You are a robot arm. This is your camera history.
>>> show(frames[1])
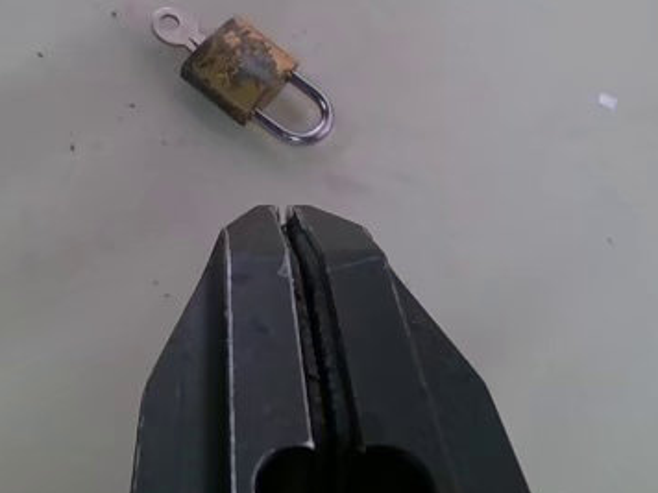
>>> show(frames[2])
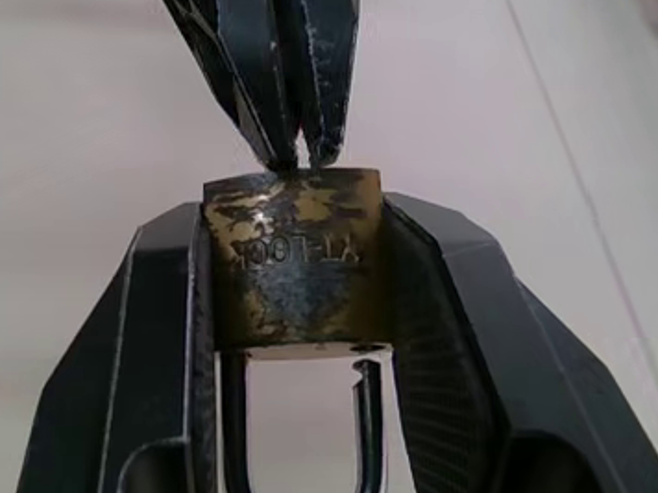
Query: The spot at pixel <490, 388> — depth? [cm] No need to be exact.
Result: 6
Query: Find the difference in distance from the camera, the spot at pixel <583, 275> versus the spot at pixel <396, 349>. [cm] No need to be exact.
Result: 20
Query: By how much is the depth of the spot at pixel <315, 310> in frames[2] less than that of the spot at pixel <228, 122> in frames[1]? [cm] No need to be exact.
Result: 10
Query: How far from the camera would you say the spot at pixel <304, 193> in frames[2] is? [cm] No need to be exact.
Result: 9
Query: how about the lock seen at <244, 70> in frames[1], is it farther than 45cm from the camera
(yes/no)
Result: no
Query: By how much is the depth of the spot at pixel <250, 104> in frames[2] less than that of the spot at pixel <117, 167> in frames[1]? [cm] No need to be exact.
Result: 8
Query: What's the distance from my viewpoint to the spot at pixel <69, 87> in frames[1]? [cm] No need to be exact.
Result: 18
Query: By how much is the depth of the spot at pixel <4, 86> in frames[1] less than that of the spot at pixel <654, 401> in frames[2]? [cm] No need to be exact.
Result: 11
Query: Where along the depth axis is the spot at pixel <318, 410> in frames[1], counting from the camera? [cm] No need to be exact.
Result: 6
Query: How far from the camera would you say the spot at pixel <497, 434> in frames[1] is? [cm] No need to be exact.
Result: 7
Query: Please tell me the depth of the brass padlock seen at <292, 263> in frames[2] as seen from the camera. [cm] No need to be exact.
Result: 9
